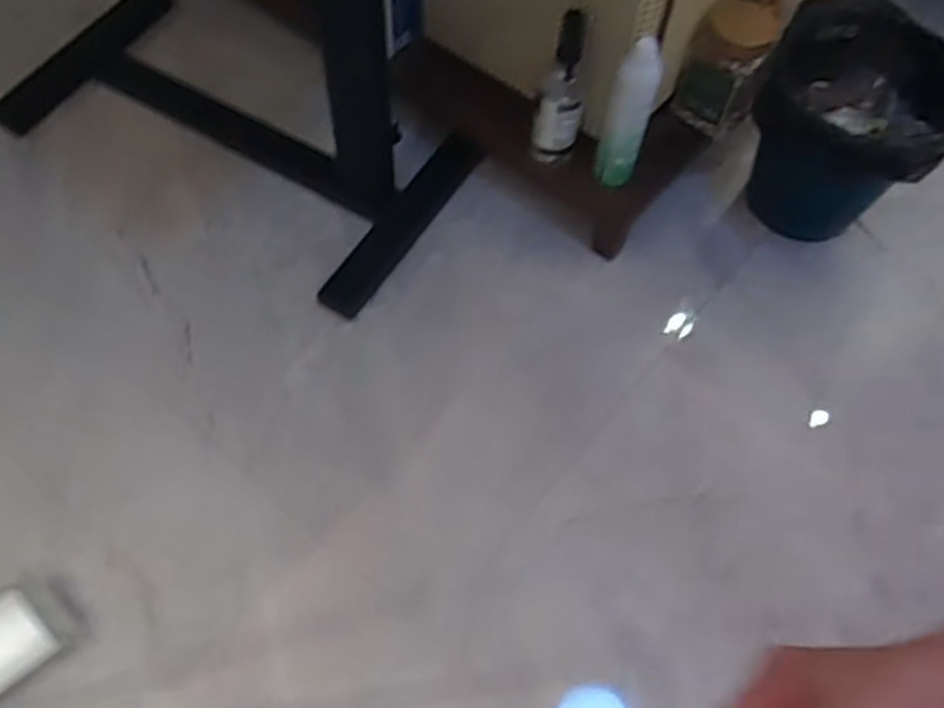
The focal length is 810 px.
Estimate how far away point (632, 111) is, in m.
1.113
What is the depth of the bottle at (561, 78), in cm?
116.3
